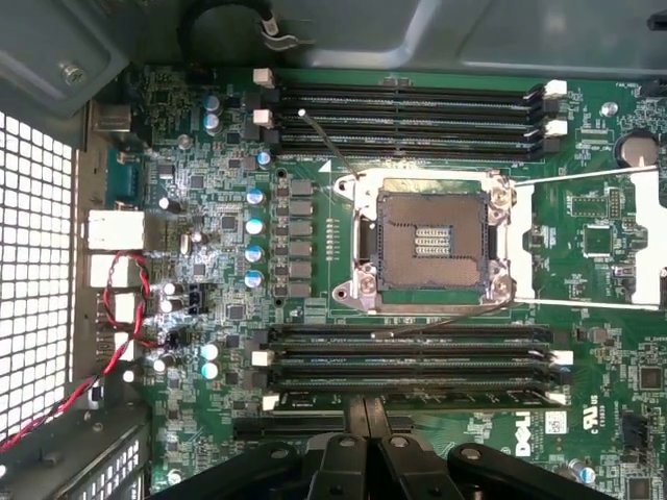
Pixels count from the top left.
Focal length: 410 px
Can you tell me which is farther away, the point at 622,336 or the point at 49,170? Between the point at 622,336 and the point at 49,170, the one lying at greater depth is the point at 622,336.
i need the depth for the point at 331,256
Measure in mm. The camera is separated from the point at 331,256 by 215 millimetres.
I want to know how far the point at 548,94 is from the camera. Measure in mm. From the viewpoint of this photo, the point at 548,94 is 207 millimetres away.
How far does the point at 381,232 lie from the point of view of this shot? Measure in mm. The distance from the camera to the point at 381,232 is 215 millimetres.
Say the depth of the point at 252,48. Measure in mm. The image puts the point at 252,48 at a depth of 203 millimetres.
Camera-to-point at 588,459 range? Measure in mm. The camera sees the point at 588,459 at a depth of 218 millimetres.
